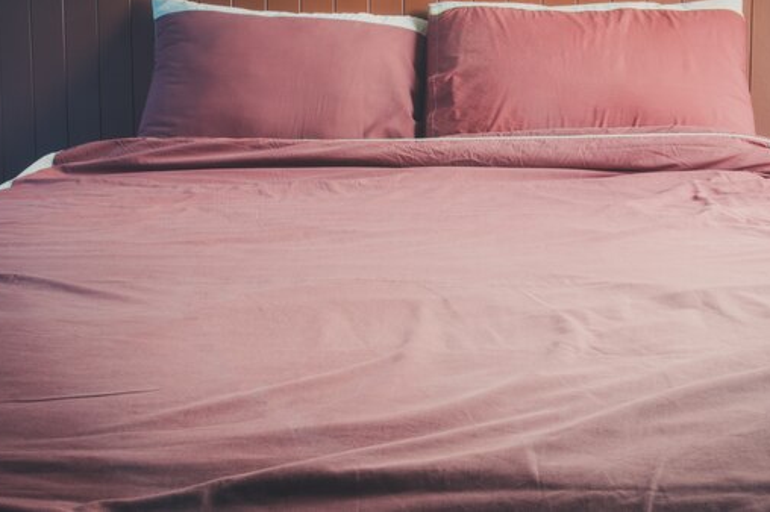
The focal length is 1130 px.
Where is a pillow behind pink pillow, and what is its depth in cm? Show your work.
Position in the image: (587, 65)
Endpoints: (429, 68), (744, 65)
Size in the image = sqrt((744 - 429)^2 + (68 - 65)^2) = 315 px
Actual size: about 67.0 cm
Depth = focal length * actual size / size in the image = 1130 * 67.0 / 315 = 240.3 cm
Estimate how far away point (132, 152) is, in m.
2.17
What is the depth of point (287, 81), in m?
2.38
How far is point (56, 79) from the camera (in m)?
2.79
